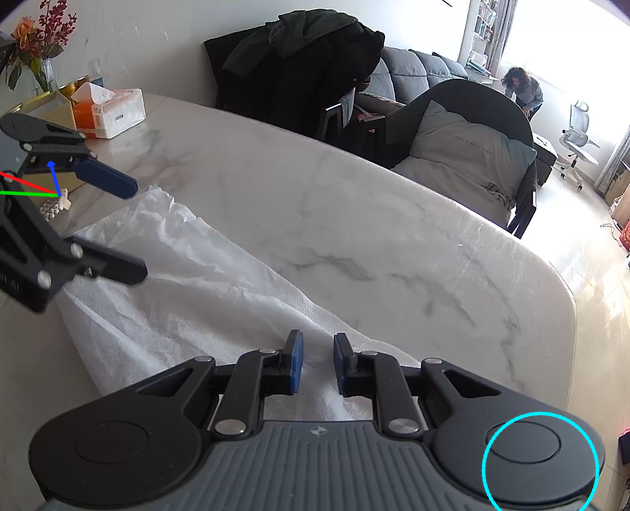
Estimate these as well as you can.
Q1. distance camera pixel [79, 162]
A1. 148 mm.

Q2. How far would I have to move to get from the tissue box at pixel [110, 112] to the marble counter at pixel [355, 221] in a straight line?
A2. 453 mm.

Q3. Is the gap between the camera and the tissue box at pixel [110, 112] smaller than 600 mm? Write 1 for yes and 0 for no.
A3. 1

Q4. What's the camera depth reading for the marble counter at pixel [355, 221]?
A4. 260 mm.

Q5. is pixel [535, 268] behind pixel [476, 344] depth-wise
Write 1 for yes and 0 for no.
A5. 1

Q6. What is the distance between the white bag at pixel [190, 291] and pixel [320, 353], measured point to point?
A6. 84 mm.

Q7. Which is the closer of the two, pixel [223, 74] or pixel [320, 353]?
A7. Pixel [320, 353].

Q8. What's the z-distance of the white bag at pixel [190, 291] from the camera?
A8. 163 mm.

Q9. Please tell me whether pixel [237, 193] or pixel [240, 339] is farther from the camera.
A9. Pixel [237, 193].

